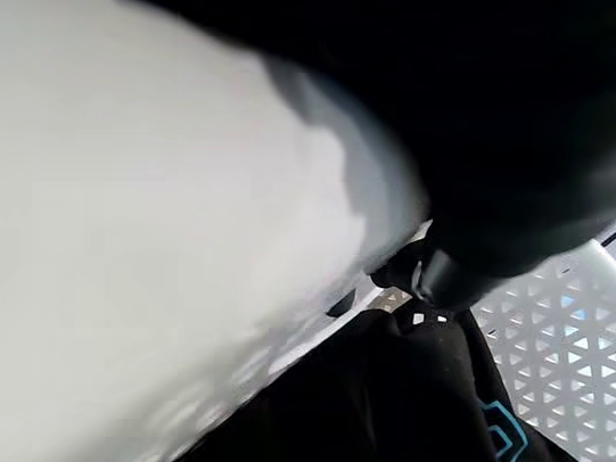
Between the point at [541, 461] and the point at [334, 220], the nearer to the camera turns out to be the point at [334, 220].
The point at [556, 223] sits 6.3 cm from the camera.
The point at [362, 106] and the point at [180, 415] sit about 7.0 cm from each other.
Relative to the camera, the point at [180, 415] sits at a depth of 7.0 cm.
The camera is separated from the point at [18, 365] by 4.0 cm.
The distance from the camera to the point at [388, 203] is 7.6 cm.
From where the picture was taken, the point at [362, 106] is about 6.9 cm away.
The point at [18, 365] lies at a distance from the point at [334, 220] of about 5.1 cm.
